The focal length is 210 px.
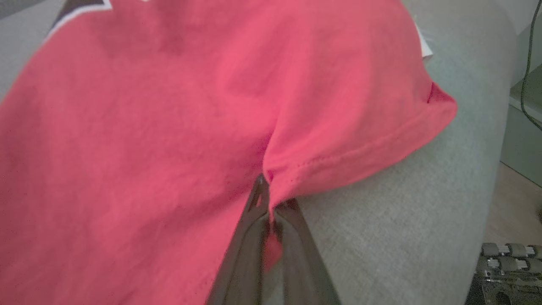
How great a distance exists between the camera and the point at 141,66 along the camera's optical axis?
0.343 feet

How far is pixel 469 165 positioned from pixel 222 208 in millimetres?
194

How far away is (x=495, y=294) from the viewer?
0.129 m

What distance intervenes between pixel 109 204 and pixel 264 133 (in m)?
0.076

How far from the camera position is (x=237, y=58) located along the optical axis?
4.21 inches

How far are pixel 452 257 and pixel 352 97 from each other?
12.7 cm

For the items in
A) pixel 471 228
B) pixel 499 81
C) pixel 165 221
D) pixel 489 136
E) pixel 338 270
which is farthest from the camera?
pixel 499 81

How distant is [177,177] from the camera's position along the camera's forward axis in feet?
0.312

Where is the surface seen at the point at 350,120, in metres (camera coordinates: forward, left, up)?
(0.095, -0.037, 0.019)

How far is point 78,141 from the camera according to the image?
9.2cm

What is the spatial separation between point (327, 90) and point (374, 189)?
0.074m

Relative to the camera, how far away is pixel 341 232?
4.65 inches

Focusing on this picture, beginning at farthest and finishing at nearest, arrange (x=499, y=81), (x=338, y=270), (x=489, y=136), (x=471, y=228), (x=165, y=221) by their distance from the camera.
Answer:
(x=499, y=81) → (x=489, y=136) → (x=471, y=228) → (x=338, y=270) → (x=165, y=221)

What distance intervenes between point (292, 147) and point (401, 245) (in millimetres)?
95

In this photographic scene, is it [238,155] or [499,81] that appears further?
[499,81]

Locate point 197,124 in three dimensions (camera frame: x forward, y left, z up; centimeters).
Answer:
(10.2, 3.6, 1.8)

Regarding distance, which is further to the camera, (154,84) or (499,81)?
(499,81)

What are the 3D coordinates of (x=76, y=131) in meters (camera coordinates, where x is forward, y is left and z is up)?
(0.093, 0.091, 0.014)

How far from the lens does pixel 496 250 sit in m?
0.141

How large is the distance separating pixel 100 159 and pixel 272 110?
8.3 cm

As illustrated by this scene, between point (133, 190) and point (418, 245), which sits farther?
point (418, 245)

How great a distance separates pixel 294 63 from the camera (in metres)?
0.100

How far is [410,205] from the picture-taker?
0.135 metres
